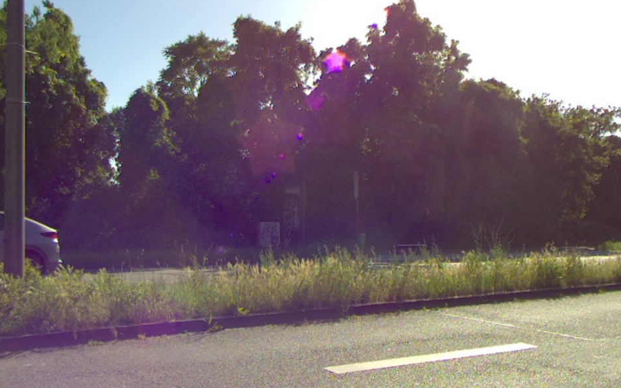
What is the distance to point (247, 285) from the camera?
9364mm

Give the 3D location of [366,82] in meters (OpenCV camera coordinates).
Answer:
(3.12, -6.14, 37.78)

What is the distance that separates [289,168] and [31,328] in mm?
26588

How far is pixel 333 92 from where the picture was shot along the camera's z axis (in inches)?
1483

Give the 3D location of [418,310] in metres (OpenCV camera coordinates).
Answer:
(1.62, 1.73, 10.08)

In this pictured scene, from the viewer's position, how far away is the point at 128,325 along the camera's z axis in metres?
7.48

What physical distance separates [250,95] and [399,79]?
9.87m

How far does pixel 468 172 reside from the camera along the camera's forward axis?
127 feet

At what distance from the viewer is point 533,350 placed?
293 inches

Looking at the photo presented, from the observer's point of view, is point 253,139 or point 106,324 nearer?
point 106,324

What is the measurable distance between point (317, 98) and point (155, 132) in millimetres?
12485

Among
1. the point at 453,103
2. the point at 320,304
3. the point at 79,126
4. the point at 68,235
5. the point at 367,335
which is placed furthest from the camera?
the point at 453,103

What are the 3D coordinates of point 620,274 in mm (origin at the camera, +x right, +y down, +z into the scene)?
(6874, 1748, 15231)

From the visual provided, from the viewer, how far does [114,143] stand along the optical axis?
29.2 m

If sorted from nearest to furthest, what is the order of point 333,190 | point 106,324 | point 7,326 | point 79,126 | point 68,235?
point 7,326 < point 106,324 < point 68,235 < point 79,126 < point 333,190

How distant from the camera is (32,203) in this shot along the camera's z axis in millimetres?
26315

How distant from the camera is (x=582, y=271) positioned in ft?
47.4

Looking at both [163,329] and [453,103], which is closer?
[163,329]

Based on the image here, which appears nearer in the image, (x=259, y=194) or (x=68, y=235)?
(x=68, y=235)

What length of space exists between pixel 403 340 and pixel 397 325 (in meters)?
1.09

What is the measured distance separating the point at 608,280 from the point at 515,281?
295 centimetres

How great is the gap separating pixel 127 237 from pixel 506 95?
80.4ft

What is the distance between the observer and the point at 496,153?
3912 cm
